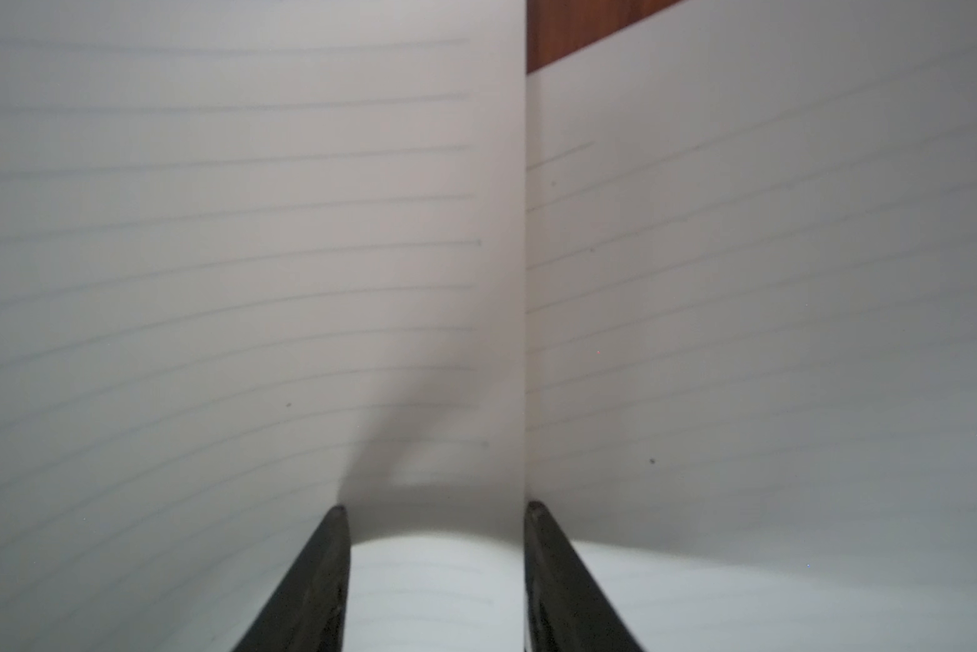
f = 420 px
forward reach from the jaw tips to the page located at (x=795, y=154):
0.9 cm
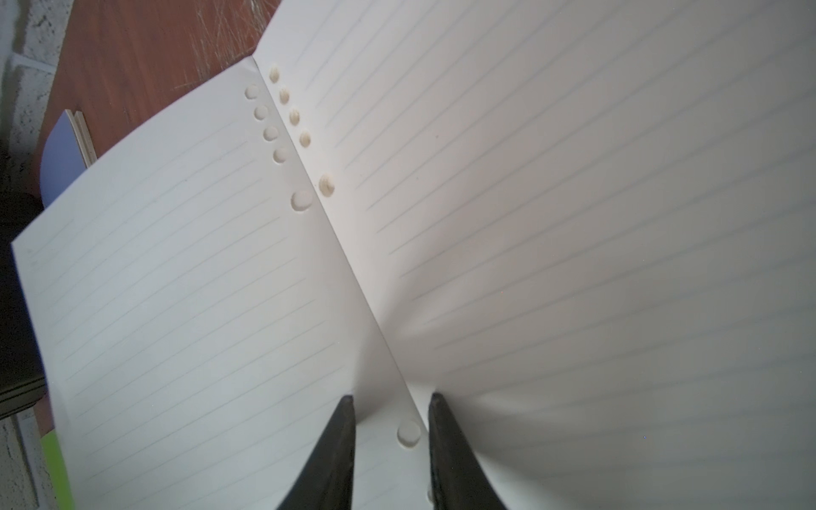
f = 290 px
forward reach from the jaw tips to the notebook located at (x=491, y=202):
1.3 cm
